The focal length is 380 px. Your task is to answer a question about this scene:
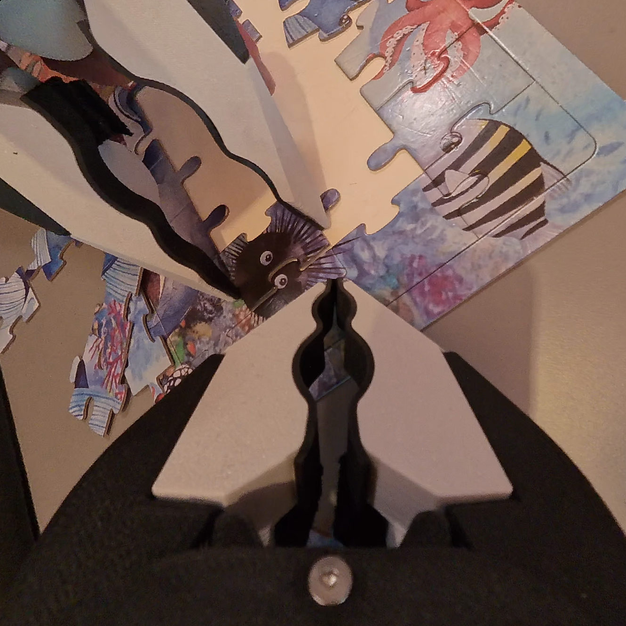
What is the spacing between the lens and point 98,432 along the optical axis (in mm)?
209

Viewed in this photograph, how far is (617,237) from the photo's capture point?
0.116 metres

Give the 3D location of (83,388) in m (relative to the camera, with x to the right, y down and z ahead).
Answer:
(-0.127, 0.043, 0.220)

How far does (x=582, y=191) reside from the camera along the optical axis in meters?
0.122

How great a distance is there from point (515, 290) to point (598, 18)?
9.6 centimetres

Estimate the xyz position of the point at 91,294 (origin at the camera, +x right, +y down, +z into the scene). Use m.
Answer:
(-0.125, -0.010, 0.225)

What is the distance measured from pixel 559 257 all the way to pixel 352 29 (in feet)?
0.427

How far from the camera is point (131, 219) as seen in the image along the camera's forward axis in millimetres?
136

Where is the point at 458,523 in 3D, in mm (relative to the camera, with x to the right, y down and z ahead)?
(23, 33, 58)

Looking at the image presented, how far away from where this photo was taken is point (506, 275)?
13.0 cm

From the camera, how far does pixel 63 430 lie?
0.225 metres

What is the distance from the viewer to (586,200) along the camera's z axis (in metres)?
0.121

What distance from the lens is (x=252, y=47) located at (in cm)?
18.8

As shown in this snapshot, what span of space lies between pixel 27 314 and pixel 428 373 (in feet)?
0.853

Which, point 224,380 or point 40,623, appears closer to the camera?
point 40,623

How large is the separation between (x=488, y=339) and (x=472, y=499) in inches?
3.18

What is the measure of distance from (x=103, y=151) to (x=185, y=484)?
134 millimetres

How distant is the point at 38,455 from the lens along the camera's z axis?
9.12 inches

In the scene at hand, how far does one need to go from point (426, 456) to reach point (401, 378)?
0.070 ft
